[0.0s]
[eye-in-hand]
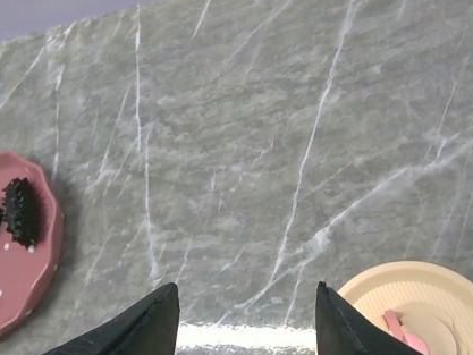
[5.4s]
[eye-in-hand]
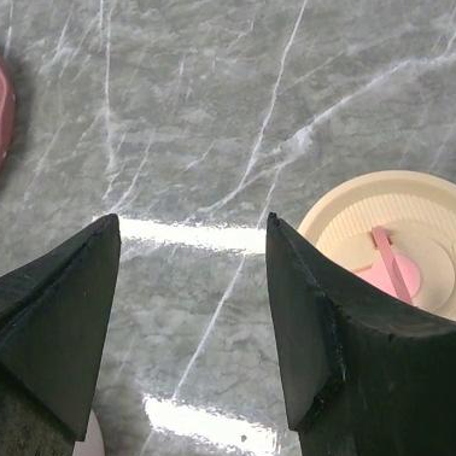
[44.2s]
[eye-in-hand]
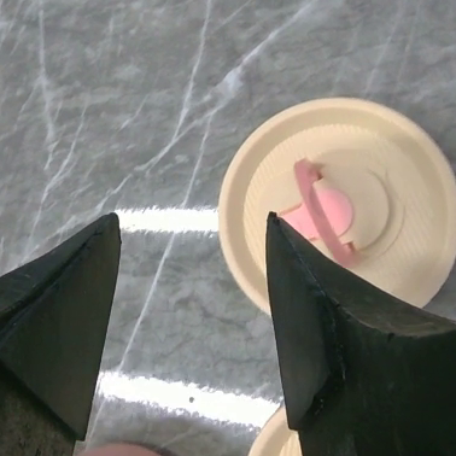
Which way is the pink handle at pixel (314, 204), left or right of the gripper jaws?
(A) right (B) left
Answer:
A
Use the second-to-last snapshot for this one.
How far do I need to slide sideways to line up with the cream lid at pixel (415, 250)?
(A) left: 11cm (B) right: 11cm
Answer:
B
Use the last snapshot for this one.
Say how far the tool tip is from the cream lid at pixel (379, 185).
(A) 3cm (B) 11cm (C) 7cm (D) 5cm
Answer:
B
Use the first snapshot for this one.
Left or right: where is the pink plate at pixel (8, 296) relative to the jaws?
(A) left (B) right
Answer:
A
